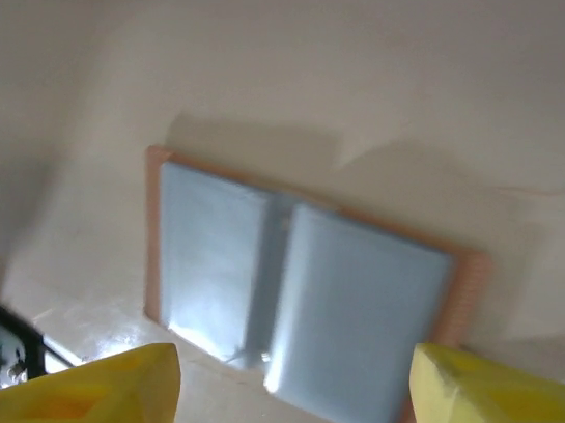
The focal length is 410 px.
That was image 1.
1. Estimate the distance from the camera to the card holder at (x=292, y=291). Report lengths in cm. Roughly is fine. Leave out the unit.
17
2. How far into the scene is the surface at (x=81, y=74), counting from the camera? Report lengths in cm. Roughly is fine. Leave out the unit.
22
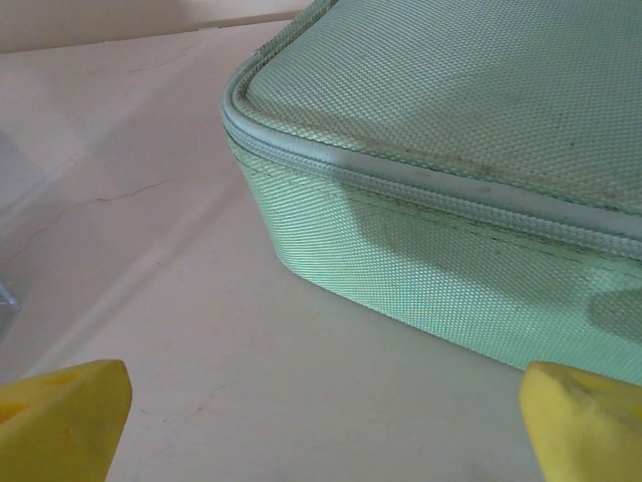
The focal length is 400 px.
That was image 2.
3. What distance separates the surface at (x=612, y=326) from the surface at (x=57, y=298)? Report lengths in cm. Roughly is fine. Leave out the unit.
25
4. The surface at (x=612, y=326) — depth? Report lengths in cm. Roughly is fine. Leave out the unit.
11
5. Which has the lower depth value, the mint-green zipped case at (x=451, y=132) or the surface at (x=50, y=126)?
mint-green zipped case at (x=451, y=132)
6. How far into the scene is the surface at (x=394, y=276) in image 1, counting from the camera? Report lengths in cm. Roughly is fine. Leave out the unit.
15
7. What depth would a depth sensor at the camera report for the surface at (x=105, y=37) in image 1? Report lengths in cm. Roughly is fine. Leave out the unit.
20
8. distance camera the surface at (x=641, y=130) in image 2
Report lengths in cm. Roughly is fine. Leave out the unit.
10
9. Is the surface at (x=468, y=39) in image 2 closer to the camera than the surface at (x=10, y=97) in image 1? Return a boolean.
True
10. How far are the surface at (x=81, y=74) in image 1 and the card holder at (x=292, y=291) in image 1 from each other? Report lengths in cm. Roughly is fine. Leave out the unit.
16
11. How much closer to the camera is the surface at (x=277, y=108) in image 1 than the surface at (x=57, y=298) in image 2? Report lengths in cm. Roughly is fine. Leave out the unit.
4
